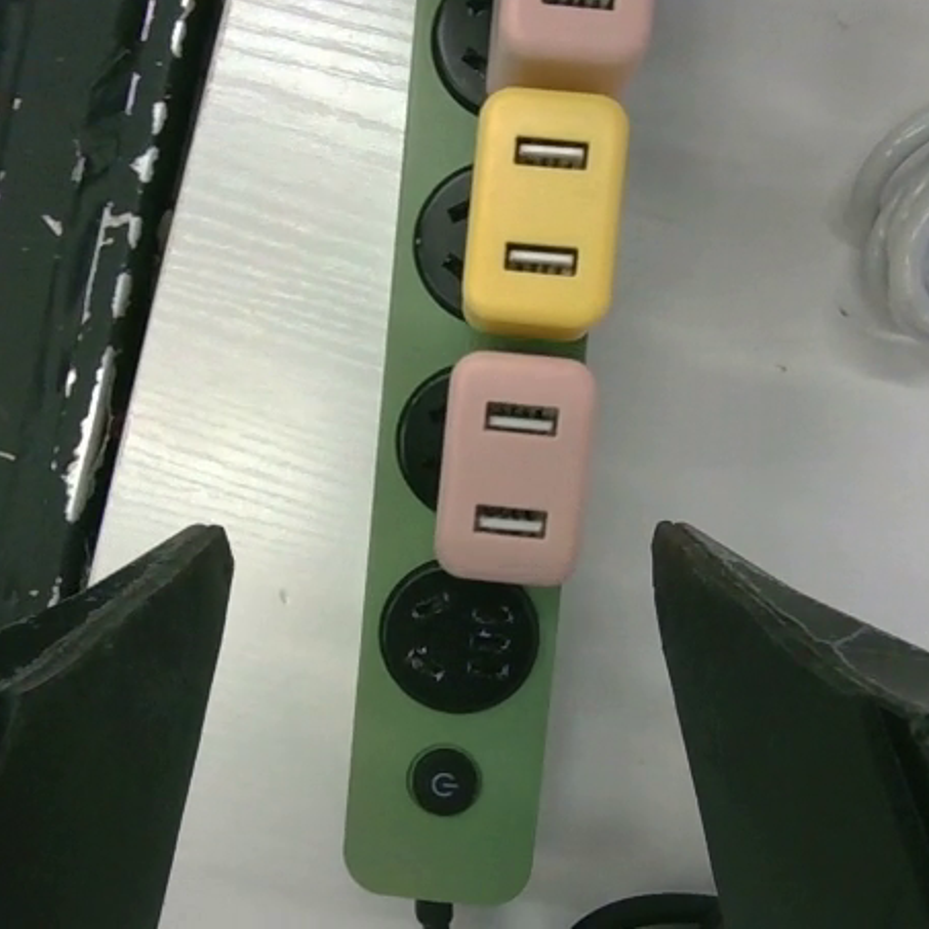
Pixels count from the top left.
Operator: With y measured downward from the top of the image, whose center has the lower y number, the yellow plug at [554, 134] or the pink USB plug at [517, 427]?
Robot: the yellow plug
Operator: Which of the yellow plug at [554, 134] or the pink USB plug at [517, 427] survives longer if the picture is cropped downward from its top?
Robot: the pink USB plug
